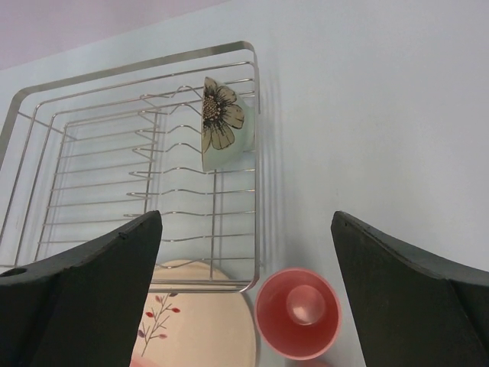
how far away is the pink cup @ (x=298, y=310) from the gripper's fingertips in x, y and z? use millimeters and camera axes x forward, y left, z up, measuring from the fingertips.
(204, -65, -142)
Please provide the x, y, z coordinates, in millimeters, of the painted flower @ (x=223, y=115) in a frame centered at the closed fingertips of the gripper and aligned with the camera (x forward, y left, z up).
(187, 24, 87)
